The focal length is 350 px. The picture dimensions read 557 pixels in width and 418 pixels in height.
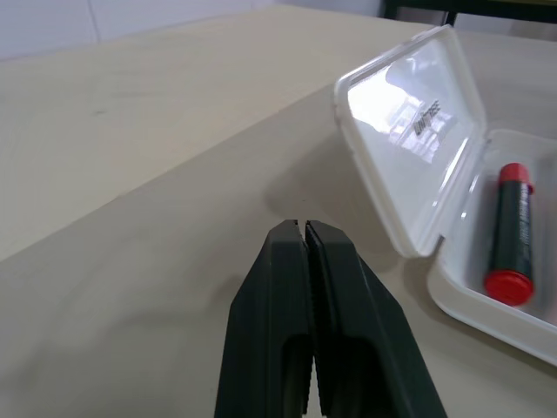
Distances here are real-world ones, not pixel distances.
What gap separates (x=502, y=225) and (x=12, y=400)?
0.735 feet

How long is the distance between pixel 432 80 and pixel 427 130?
0.144ft

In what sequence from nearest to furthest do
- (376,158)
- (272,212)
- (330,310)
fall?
(330,310)
(376,158)
(272,212)

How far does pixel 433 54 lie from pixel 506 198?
4.27 inches

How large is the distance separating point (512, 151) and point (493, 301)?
0.596ft

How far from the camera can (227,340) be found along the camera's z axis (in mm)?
62

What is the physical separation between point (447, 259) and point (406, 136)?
0.215ft

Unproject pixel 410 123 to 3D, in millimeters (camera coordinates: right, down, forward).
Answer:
(71, -47, 183)

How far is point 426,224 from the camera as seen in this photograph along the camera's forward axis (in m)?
0.166

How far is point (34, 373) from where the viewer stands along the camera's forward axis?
0.418ft

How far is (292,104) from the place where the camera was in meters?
0.365

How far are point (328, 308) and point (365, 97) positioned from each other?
0.122m

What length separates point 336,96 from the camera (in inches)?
5.46

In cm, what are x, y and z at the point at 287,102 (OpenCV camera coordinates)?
(1.0, -11.8, 37.1)

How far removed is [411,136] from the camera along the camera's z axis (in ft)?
0.593

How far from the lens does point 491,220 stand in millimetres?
195

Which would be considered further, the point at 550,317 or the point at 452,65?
the point at 452,65

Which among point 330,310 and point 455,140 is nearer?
point 330,310

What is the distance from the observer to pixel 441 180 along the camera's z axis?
19.2cm

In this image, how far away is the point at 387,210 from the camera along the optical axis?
144 millimetres

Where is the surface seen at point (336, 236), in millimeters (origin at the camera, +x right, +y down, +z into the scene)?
(14, 6, 82)

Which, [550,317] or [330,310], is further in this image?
[550,317]

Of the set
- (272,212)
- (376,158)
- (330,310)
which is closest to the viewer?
(330,310)
